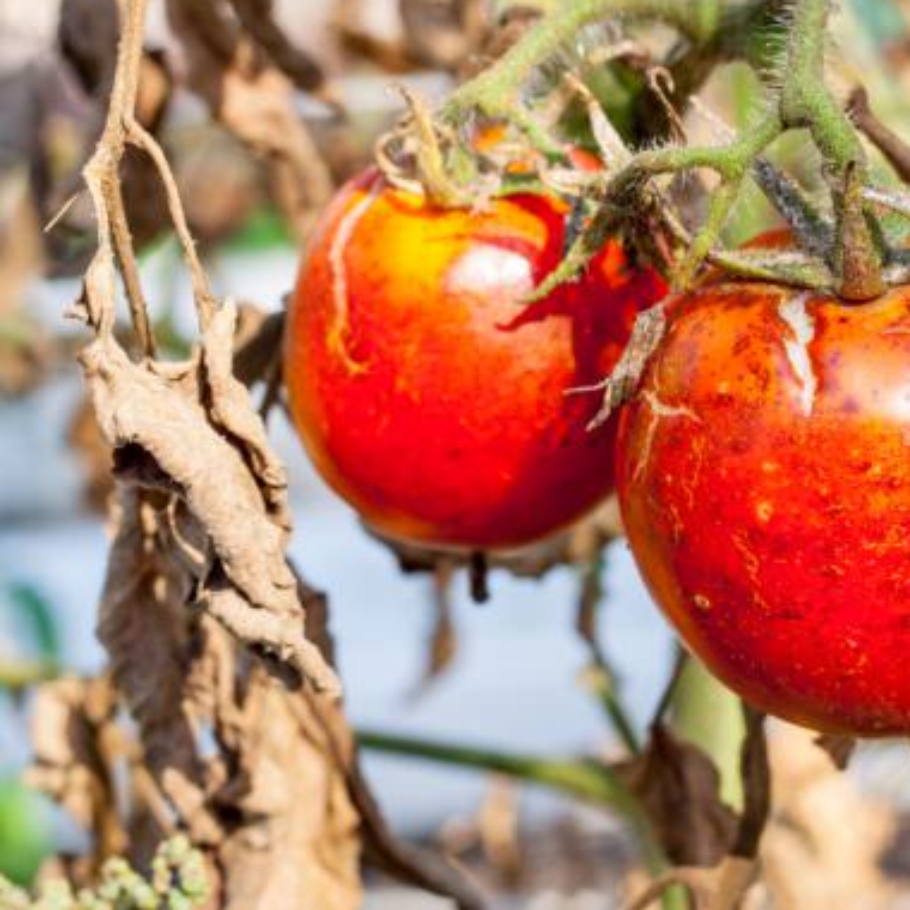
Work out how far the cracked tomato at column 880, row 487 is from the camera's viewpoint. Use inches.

Roughly 16.8 inches

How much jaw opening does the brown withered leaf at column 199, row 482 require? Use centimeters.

Roughly 2.2 centimeters

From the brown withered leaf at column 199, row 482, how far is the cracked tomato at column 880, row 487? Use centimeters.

Roughly 9.2 centimeters

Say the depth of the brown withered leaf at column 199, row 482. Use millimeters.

Roughly 437 millimeters

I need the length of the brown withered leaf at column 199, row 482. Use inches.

Roughly 2.6 inches

